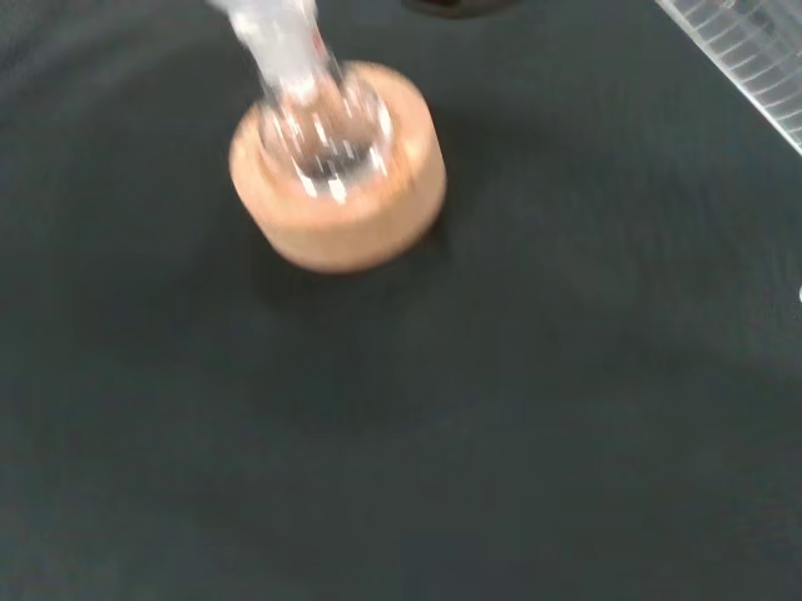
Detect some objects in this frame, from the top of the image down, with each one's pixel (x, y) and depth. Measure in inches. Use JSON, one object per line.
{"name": "round-bottom glass flask", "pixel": [326, 133], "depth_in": 10.5}
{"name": "round wooden stand", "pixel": [387, 214], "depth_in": 10.8}

